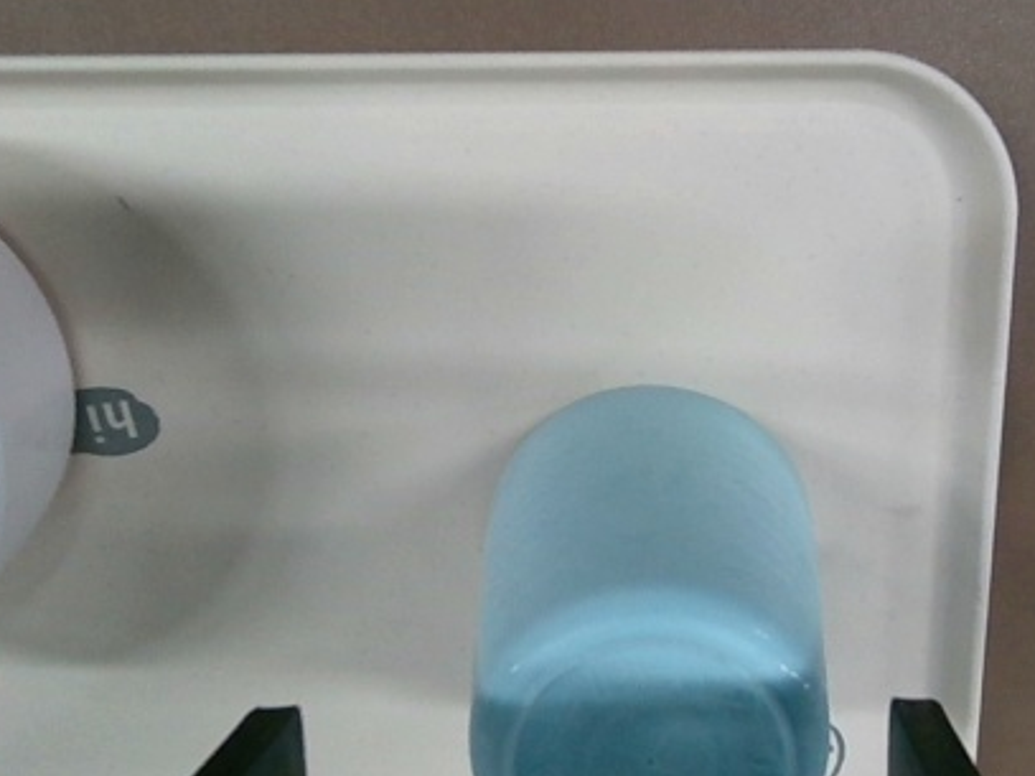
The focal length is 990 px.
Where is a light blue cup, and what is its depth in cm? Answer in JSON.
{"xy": [647, 721], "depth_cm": 14.3}
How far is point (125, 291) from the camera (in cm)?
21.1
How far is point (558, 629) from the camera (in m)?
0.144
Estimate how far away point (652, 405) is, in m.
0.214
